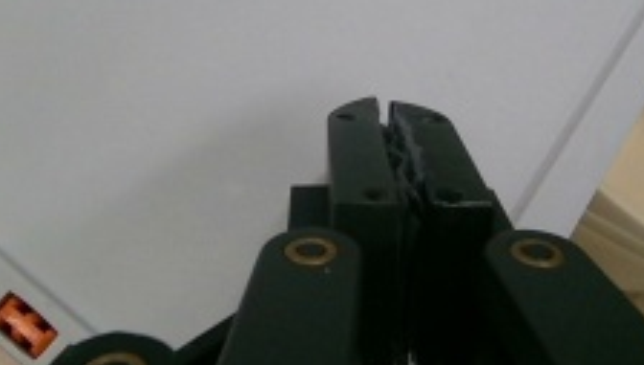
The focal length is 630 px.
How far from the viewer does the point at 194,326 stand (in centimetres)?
9.9

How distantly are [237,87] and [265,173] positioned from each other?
1.7 cm

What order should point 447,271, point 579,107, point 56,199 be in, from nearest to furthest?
1. point 447,271
2. point 56,199
3. point 579,107

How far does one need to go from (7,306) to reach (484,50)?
94 mm

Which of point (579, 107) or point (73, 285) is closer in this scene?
point (73, 285)

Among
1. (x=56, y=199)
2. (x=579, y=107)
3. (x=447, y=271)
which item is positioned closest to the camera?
(x=447, y=271)

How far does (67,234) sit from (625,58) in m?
0.109

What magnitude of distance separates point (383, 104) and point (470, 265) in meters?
0.035

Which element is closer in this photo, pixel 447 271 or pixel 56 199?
pixel 447 271

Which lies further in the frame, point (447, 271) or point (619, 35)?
point (619, 35)

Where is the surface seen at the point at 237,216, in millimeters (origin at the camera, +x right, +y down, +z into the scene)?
(-14, 6, 105)

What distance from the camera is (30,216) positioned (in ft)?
0.323

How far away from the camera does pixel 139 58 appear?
0.360ft

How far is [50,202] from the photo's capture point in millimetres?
100

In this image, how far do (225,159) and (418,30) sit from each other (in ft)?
0.150

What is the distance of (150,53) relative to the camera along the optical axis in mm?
110

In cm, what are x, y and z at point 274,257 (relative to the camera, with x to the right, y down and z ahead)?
(-0.5, 0.8, 7.0)

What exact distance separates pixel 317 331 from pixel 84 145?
0.062 metres

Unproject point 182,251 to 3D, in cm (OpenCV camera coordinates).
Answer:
(-2.3, 1.1, 10.2)

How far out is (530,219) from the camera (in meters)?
0.110

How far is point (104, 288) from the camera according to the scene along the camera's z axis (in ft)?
0.321

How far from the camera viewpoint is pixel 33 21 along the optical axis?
0.108 meters

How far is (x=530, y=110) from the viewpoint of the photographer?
119 millimetres
